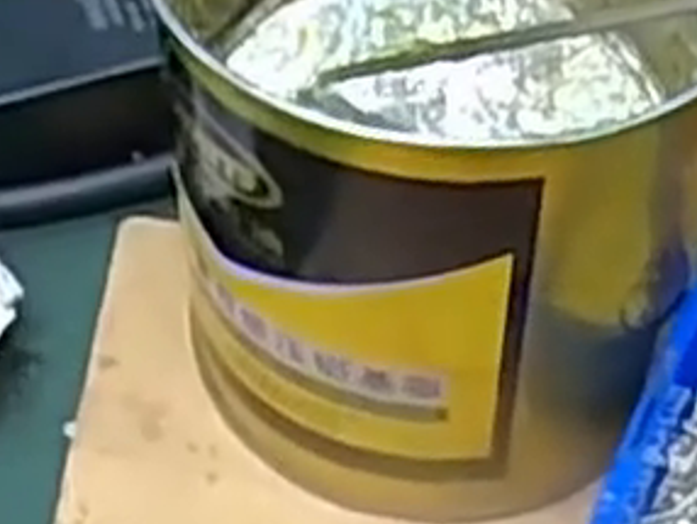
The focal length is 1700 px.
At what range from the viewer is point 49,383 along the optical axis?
0.407 metres

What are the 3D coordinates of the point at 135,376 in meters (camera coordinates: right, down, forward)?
(-0.050, 0.027, 0.405)

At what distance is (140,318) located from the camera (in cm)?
41.4

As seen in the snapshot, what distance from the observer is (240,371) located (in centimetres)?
37.5

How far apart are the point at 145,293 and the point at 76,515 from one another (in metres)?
0.062

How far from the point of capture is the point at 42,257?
1.407 ft

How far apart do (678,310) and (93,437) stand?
137mm

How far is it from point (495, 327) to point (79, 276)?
137mm

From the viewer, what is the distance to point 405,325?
335 mm

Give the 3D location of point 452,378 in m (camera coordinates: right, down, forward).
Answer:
(0.021, 0.024, 0.341)

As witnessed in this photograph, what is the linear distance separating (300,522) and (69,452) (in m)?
0.057

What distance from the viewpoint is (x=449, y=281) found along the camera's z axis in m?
0.326

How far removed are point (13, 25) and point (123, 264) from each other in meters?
0.068

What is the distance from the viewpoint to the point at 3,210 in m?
0.430

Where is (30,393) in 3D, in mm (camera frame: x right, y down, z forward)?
(-75, 31, 405)

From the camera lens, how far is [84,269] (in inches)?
16.78

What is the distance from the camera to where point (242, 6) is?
387 millimetres
